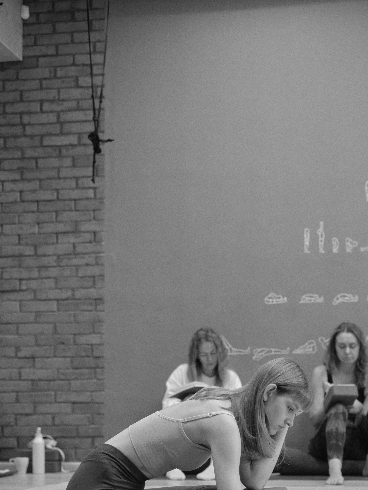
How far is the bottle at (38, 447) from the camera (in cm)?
558.0
